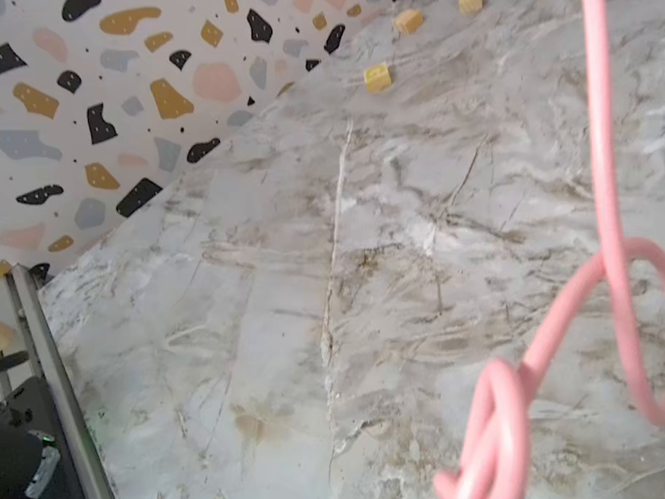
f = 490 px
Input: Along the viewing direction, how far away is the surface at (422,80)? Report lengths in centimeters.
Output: 56.8
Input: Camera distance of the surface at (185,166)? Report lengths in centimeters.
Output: 75.3
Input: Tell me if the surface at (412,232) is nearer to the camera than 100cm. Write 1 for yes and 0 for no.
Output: 1
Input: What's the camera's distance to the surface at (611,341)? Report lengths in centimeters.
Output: 28.5
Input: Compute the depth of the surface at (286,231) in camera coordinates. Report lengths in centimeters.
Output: 50.9
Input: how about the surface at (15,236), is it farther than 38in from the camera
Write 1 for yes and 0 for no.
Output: 0
